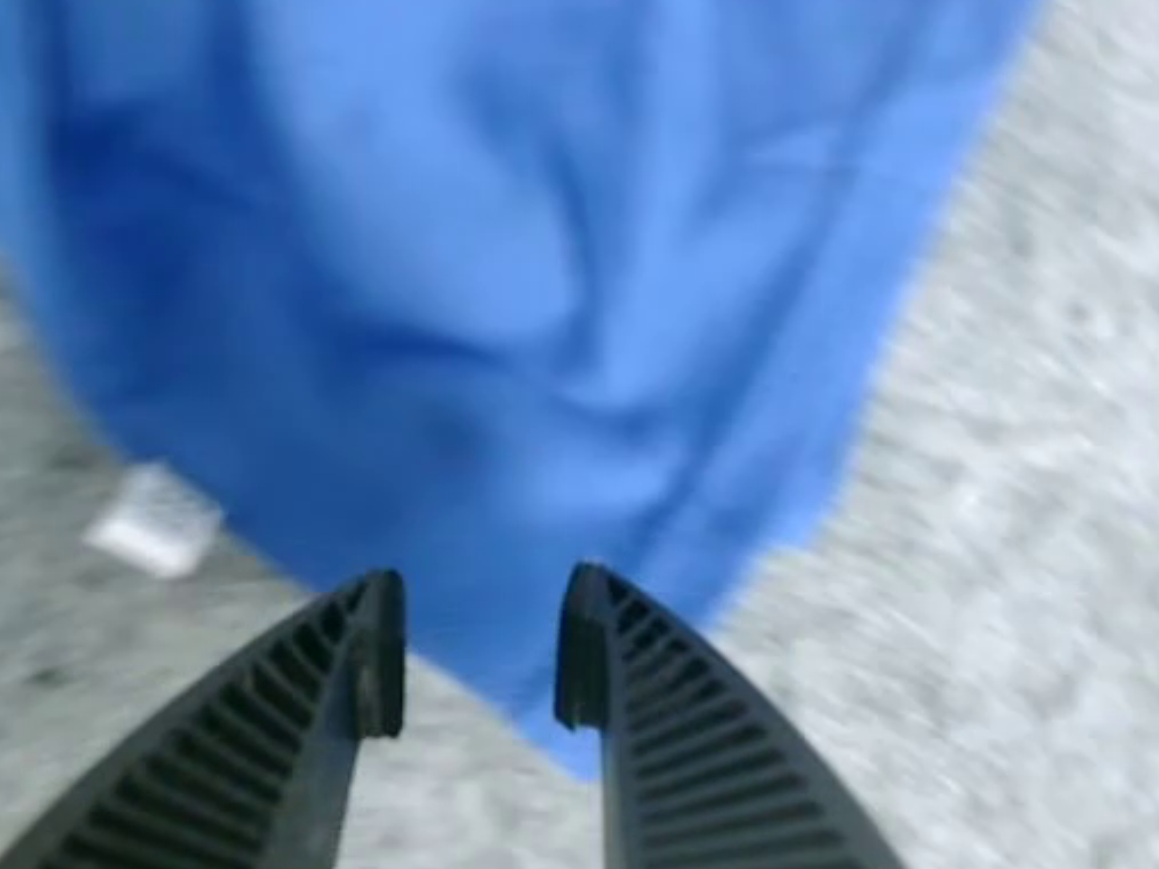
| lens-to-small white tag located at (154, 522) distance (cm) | 16.9 |
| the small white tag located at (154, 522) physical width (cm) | 1.8 |
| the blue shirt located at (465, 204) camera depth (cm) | 17.4 |
